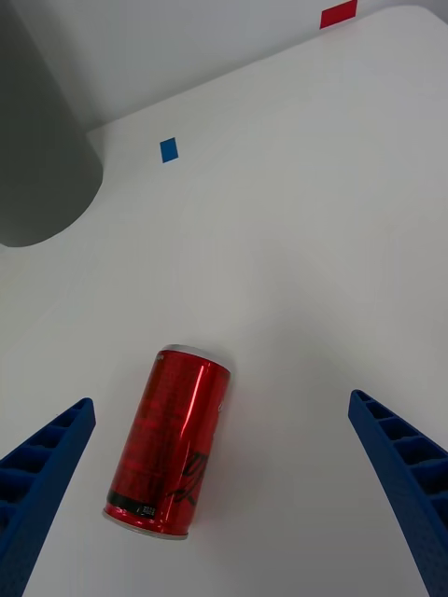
The depth of the can @ x=170, y=441 is 210 mm.
The depth of the point at x=295, y=427 is 242 mm.
The depth of the point at x=412, y=220 is 291 mm.
The depth of the point at x=182, y=396 is 221 mm.
The depth of the point at x=382, y=498 is 211 mm.
The depth of the point at x=422, y=385 is 233 mm.
